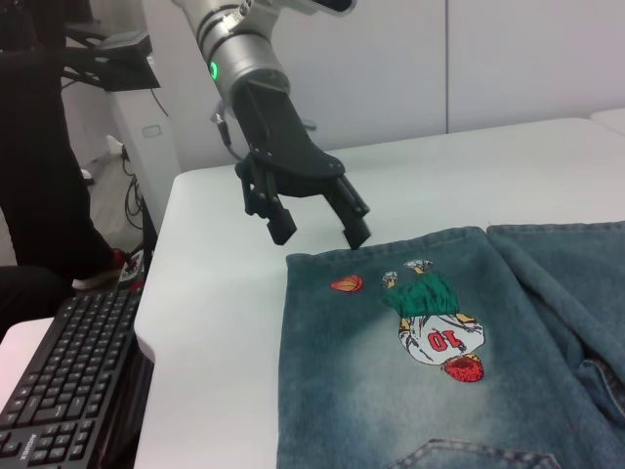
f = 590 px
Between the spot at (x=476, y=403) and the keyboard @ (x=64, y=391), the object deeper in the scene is the keyboard @ (x=64, y=391).
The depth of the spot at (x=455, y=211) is 24 inches.
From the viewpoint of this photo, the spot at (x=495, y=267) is 19 inches away.
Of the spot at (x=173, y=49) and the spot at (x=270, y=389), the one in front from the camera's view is the spot at (x=270, y=389).
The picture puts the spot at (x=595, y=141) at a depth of 29 inches.
